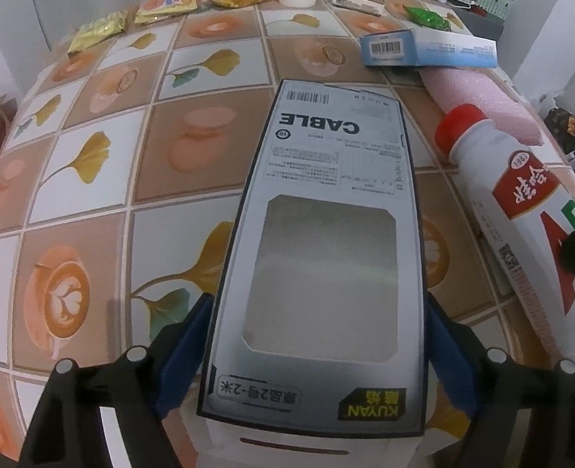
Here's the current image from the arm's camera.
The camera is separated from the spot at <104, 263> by 13.2 cm.
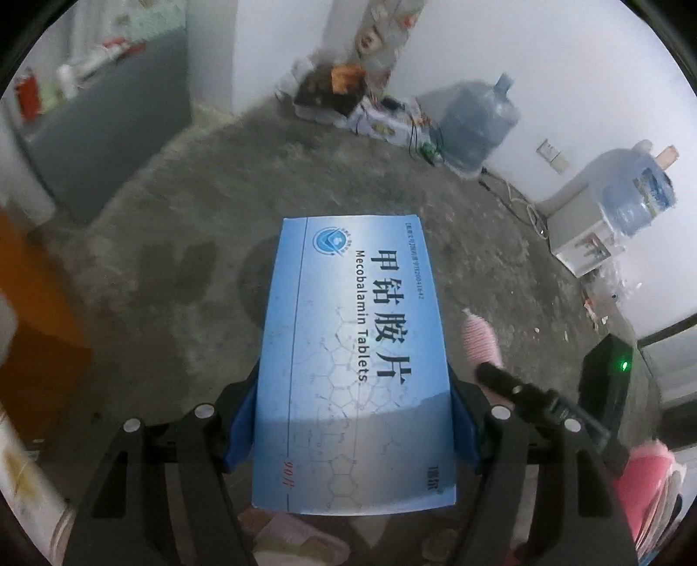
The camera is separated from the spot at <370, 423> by 8.3 cm.
